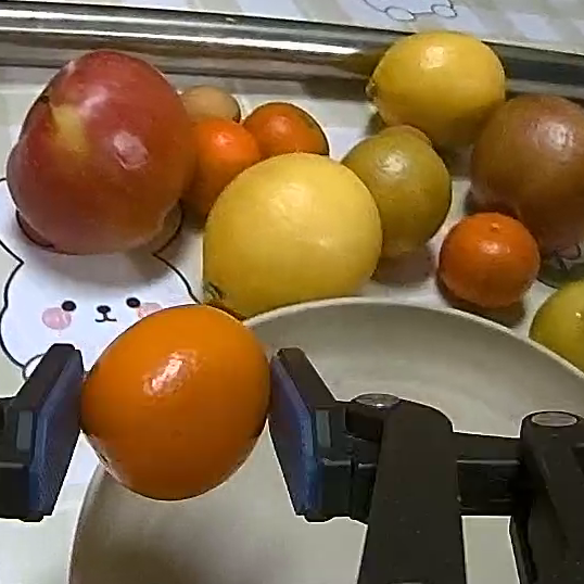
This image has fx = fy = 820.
Query: For the orange at (176, 397), is its width over 2 cm? Format: JSON
Result: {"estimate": true}
Query: What does the red apple measure across (cm)? Format: JSON
Result: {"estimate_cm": 5.6}
Query: Next, the distance between the orange at (176, 397) and the red apple at (98, 167). Answer in cm. Format: JSON
Result: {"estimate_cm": 12.2}
